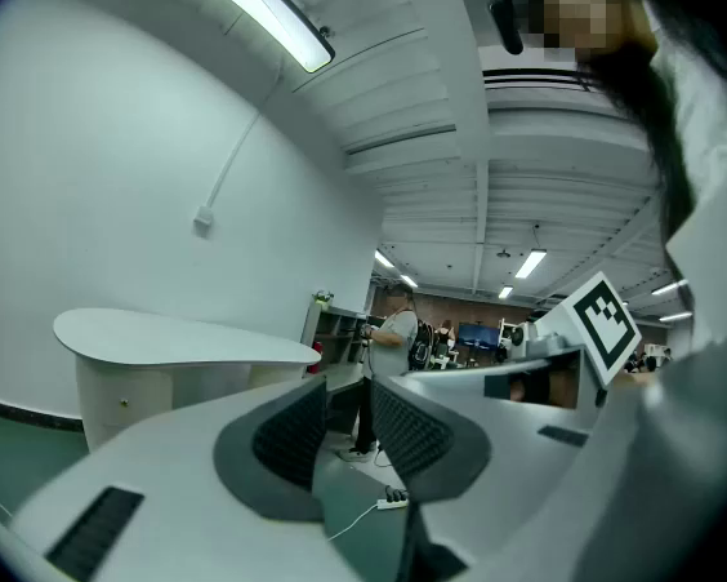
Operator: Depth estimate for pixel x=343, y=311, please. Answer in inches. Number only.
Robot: 71.3
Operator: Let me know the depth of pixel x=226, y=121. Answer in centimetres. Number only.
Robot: 76.7
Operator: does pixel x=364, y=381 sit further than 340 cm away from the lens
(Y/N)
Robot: N
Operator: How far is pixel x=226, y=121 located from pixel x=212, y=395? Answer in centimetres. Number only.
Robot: 178.3
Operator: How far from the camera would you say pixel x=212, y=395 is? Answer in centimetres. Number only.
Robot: 101.3
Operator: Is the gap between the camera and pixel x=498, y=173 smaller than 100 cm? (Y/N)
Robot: N
